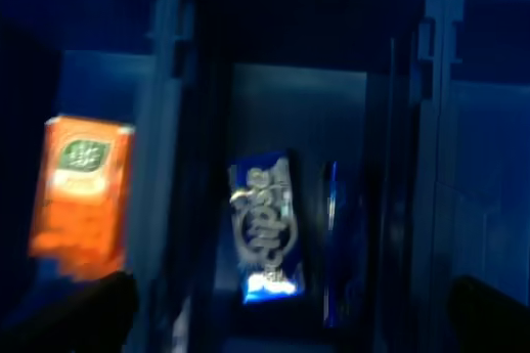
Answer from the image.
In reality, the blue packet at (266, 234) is 1.3 in wide.
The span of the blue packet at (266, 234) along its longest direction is 2.9 in.
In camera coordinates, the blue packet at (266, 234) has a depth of 6.7 in.
